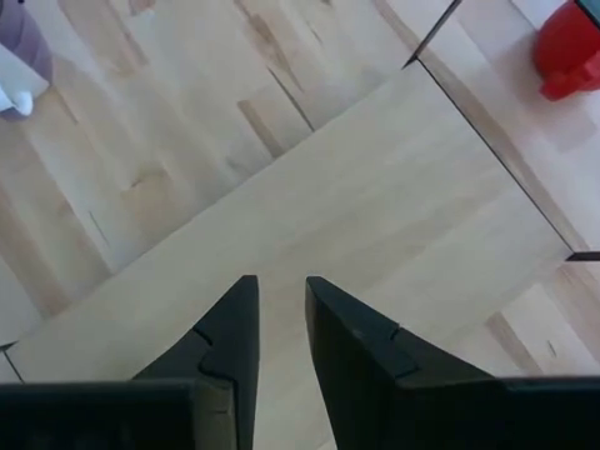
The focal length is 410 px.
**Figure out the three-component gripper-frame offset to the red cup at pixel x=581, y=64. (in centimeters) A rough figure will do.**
right: 24, then up: 6, then forward: 23

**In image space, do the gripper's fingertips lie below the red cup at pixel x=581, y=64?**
yes

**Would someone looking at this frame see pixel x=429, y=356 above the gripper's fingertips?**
no

